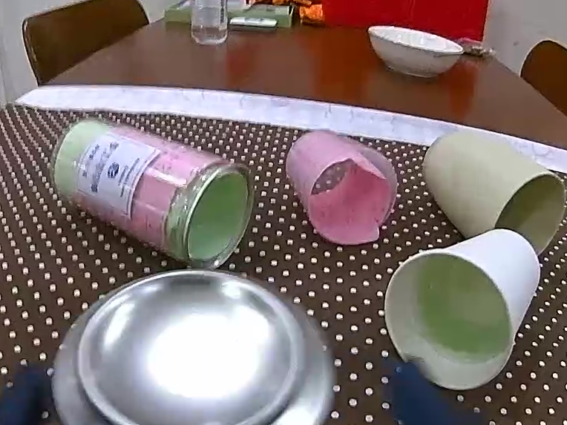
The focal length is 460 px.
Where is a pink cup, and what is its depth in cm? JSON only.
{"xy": [338, 188], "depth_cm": 30.4}
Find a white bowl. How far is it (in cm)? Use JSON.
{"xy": [413, 49], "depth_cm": 62.7}
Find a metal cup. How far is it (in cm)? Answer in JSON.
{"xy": [194, 367], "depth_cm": 9.3}
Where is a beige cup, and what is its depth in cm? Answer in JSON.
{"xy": [494, 188], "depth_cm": 25.8}
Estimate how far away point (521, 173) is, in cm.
24.7
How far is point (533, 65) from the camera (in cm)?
90.3
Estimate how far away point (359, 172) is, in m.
0.307
